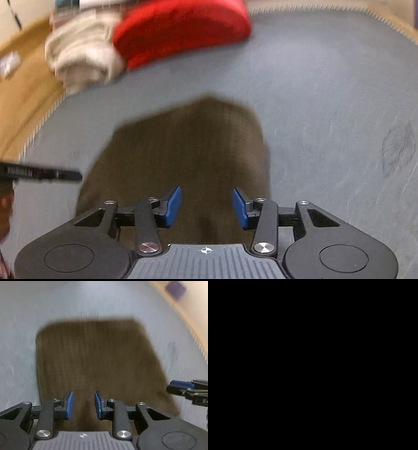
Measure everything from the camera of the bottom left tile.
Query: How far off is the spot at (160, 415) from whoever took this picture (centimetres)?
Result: 8.7 centimeters
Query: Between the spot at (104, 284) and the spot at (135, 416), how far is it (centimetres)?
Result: 60.5 centimeters
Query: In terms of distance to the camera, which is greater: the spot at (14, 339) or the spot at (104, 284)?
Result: the spot at (104, 284)
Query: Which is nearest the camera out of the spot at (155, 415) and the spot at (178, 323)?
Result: the spot at (155, 415)
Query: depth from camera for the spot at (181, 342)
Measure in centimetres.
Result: 60.3 centimeters
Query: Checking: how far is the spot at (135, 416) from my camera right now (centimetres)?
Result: 10.0 centimeters
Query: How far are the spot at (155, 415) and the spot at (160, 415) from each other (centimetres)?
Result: 0.4 centimeters
